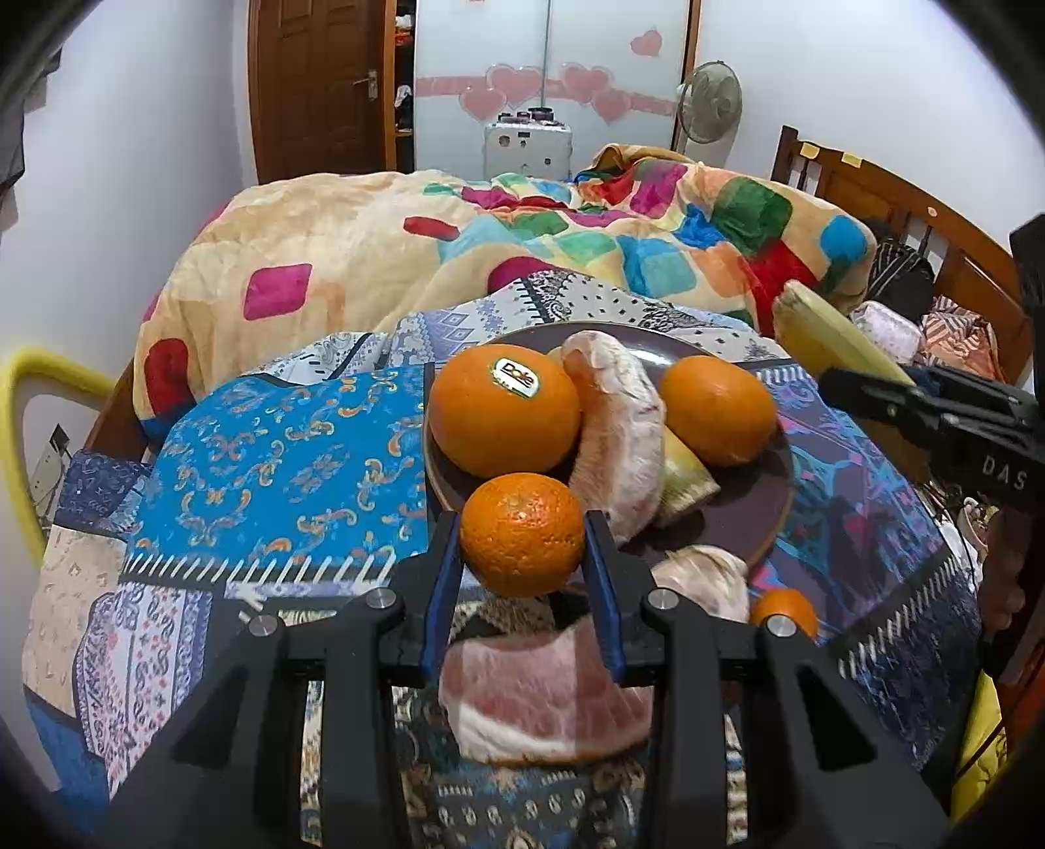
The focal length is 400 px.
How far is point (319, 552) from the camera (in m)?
0.159
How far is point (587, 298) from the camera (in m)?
0.401
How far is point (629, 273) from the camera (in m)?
0.501
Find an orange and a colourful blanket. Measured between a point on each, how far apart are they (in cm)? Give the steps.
Orange: pixel (520, 523), depth ≈ 10.1 cm
Colourful blanket: pixel (299, 260), depth ≈ 43.1 cm
Offset across the image ≈ 37.1 cm
Depth offset = 43.1 - 10.1 = 33.0 cm
Total distance = √(offset across the image² + depth offset²) = √(37.1² + 33.0²) = 49.7 cm
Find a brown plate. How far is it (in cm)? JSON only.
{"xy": [742, 520], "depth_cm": 16.4}
